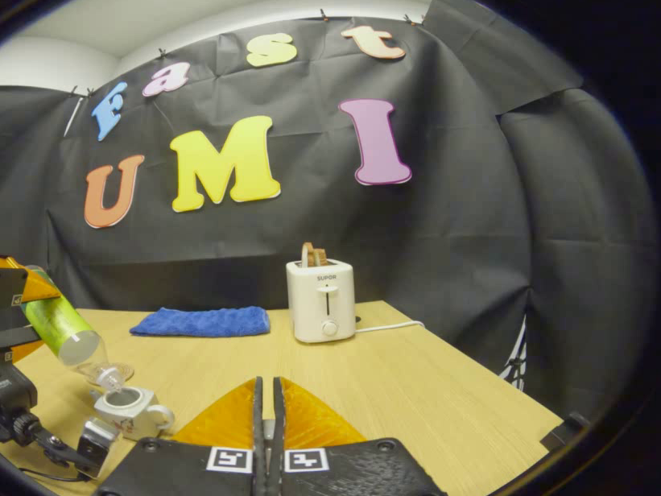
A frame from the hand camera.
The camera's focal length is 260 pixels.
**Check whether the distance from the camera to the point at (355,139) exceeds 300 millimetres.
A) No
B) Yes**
B)

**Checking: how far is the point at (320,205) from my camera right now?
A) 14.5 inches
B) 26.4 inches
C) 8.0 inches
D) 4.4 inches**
B)

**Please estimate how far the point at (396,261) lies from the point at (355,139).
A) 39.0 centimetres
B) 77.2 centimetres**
A)

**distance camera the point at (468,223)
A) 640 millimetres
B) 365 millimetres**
A)

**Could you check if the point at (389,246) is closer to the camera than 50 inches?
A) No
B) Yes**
B)

